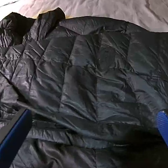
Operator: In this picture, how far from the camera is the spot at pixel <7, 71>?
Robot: Roughly 23 cm from the viewpoint.
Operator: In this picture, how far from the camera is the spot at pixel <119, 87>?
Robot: Roughly 18 cm from the viewpoint.
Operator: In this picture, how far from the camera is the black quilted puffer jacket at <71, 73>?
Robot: Roughly 20 cm from the viewpoint.
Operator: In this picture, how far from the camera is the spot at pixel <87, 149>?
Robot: Roughly 13 cm from the viewpoint.
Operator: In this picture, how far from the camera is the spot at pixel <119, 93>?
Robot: Roughly 17 cm from the viewpoint.
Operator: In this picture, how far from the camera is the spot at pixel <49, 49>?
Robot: Roughly 24 cm from the viewpoint.
